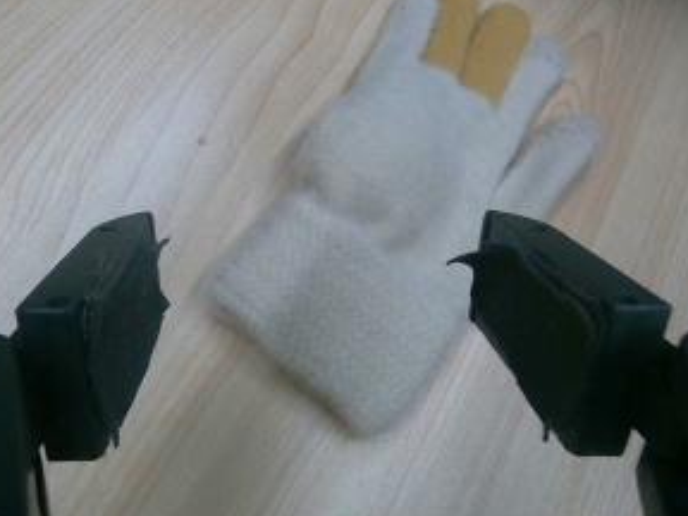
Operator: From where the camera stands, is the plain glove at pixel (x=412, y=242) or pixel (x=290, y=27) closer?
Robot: the plain glove at pixel (x=412, y=242)
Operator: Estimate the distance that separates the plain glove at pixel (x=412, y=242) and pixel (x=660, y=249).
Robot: approx. 11.6 cm
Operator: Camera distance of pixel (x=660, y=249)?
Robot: approx. 23.0 cm
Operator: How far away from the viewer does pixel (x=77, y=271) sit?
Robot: approx. 7.8 cm
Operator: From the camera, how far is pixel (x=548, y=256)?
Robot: approx. 8.9 cm
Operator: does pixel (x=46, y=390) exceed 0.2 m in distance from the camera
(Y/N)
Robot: N
